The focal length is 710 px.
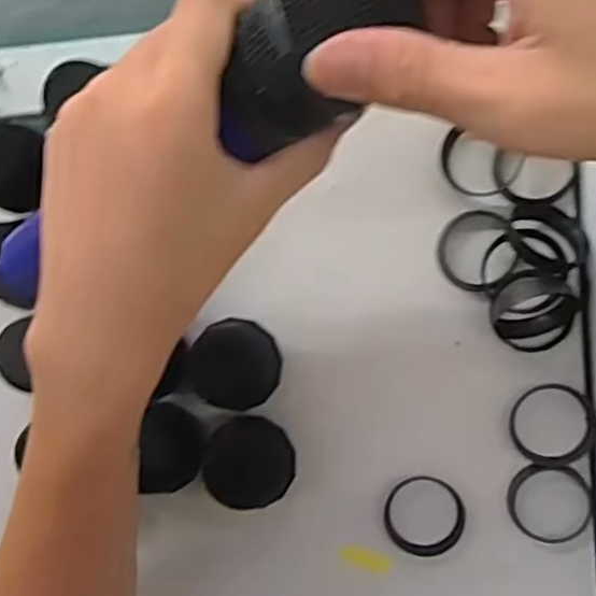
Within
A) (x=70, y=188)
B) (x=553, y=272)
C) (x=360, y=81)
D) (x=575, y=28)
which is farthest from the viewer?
(x=553, y=272)

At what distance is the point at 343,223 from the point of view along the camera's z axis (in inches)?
15.84

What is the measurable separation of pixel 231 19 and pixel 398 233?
190mm

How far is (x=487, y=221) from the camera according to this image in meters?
0.396

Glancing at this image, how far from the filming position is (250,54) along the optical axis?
232 millimetres

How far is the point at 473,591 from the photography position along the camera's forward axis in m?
0.387

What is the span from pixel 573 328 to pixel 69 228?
270 mm

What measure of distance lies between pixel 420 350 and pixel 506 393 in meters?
0.052

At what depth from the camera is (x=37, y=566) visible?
307 millimetres

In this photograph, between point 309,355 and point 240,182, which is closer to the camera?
point 240,182

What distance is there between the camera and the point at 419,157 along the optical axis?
39.4 cm

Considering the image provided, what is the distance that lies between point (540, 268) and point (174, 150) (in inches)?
8.63

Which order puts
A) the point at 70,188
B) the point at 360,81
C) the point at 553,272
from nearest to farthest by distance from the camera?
the point at 360,81
the point at 70,188
the point at 553,272

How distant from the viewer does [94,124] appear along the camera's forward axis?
0.226m

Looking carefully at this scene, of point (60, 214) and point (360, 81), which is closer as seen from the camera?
point (360, 81)

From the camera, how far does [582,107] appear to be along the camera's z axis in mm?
198

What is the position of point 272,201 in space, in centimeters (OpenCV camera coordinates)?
(-0.9, -3.4, 26.1)

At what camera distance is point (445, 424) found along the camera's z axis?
1.298ft

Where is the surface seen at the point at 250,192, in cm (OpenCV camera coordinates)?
(-1.7, -3.6, 25.2)

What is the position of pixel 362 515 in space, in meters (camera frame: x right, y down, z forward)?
(0.036, 0.124, 0.397)

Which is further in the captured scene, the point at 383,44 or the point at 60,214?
the point at 60,214

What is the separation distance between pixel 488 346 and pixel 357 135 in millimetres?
136

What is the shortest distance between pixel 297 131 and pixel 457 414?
0.672 feet
